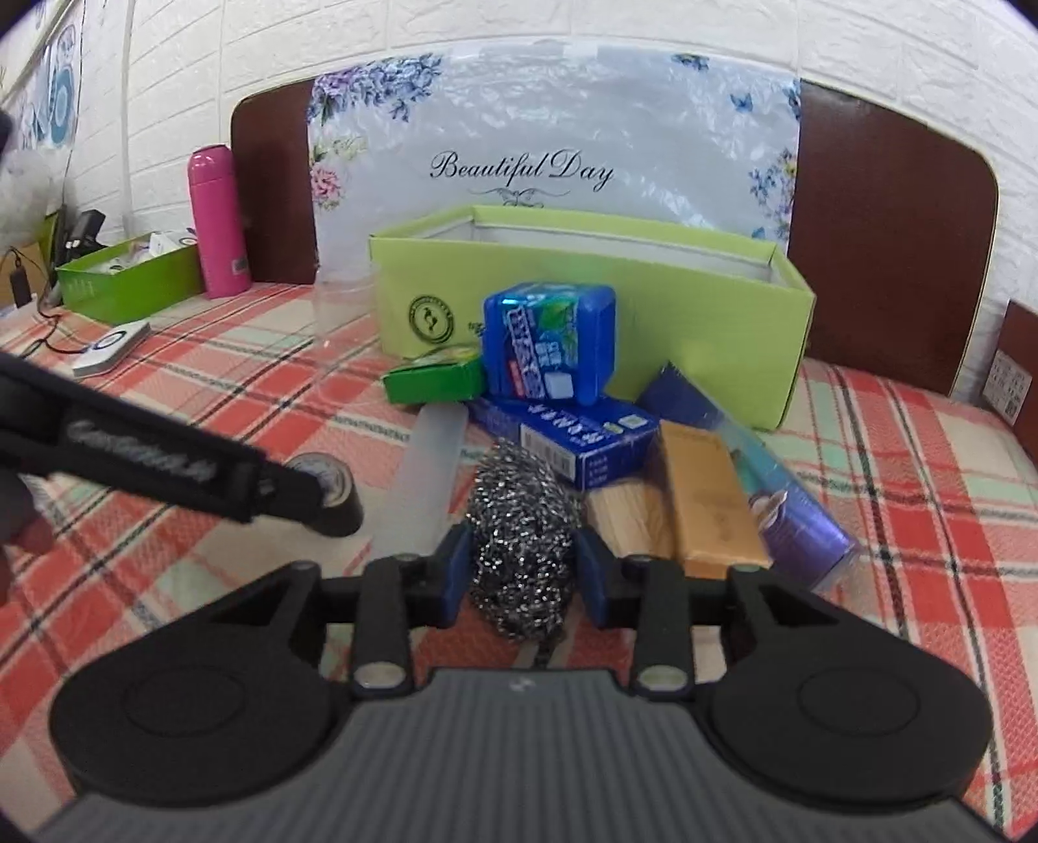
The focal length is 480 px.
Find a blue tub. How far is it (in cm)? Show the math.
Position in the image: (549, 344)
Endpoints: (482, 341), (616, 346)
Size in the image = √((616 − 482)² + (346 − 341)²) = 134 px
True size ≈ 6.8 cm
Depth = focal length × true size / size in the image = 480 × 6.8 / 134 = 24.4 cm
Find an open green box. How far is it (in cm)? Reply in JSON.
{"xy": [714, 325], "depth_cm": 24.3}
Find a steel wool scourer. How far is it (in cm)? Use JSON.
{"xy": [523, 552], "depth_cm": 12.7}
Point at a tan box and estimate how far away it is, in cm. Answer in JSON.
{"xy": [711, 500], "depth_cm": 15.4}
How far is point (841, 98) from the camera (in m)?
0.258
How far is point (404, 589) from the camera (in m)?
0.091
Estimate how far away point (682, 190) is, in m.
0.349
